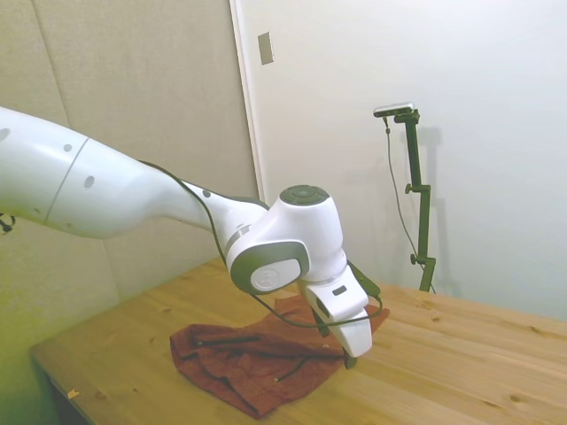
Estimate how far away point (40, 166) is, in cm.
33.9
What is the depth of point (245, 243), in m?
0.46
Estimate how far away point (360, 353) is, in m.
0.52
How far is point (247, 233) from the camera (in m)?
0.47
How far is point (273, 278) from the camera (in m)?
0.47
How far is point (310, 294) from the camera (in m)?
0.52
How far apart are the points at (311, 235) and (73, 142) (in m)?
0.30
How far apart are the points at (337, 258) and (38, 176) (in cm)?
37.5
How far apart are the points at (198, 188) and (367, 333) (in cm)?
33.0
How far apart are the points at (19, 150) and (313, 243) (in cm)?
34.3
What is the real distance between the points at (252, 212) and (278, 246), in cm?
9.4
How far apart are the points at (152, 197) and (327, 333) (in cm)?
43.9
